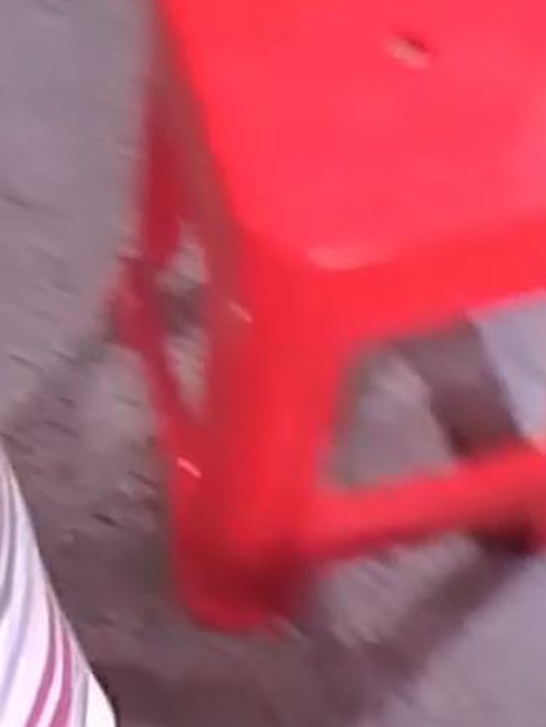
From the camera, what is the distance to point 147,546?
1.179m

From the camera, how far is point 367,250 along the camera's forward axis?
818 mm

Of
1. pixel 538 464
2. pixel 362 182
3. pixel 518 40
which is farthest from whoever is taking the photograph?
pixel 538 464

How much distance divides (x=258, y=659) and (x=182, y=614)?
0.080m

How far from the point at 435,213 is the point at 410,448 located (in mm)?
525

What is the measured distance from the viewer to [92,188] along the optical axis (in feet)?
4.396

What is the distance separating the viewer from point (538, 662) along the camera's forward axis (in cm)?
114.7

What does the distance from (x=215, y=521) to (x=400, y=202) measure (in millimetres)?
357

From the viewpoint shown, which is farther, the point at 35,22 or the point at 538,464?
the point at 35,22

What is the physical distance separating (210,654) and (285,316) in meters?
0.403

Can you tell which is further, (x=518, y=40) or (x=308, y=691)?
(x=308, y=691)

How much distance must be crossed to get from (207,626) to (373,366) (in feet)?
1.007

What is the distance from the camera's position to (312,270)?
812mm

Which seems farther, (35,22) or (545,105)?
(35,22)

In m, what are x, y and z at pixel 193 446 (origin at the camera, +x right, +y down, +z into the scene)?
(-0.065, 0.068, 1.061)

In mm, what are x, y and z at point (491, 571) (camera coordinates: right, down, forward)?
(204, 193, 1194)

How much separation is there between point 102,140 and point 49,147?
57mm

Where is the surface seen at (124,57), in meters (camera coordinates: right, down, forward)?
(-0.155, -0.314, 1.390)

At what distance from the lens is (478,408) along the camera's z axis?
1.304 m

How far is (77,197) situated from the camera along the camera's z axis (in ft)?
4.389

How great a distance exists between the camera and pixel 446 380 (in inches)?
50.53

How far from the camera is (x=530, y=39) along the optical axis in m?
0.912

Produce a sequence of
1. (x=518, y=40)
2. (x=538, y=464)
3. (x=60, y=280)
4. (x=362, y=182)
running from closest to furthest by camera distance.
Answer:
1. (x=362, y=182)
2. (x=518, y=40)
3. (x=538, y=464)
4. (x=60, y=280)
